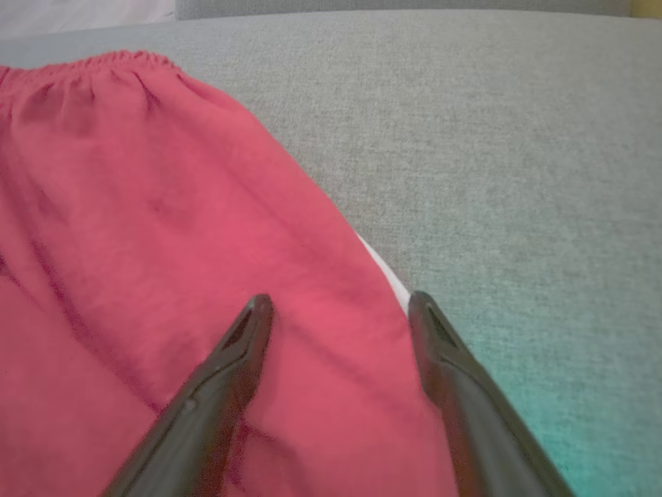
Locate the shorts with one point.
133,228
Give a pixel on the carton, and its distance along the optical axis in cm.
I can't see the carton here.
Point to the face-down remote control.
I can't spot any face-down remote control.
